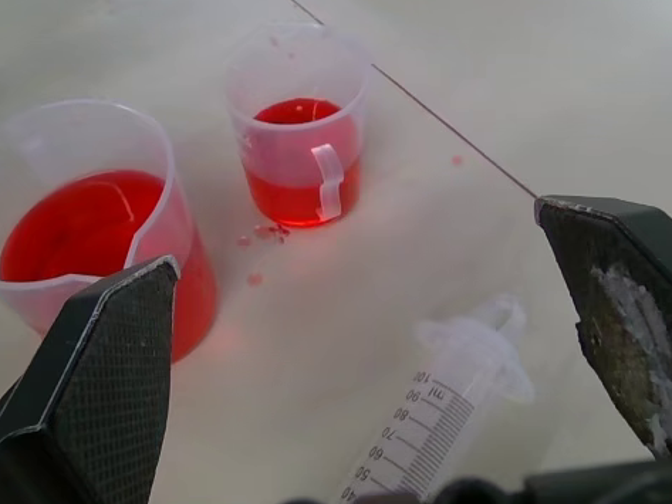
By what amount is the point at 51,29 deeper than the point at 392,483?
Answer:
The gap is 167 millimetres.
By what amount is the point at 364,7 deeper than the point at 574,283?
Answer:
The gap is 339 millimetres.
By what amount is the point at 195,46 deeper than the point at 110,158?
Answer:
The gap is 148 millimetres.
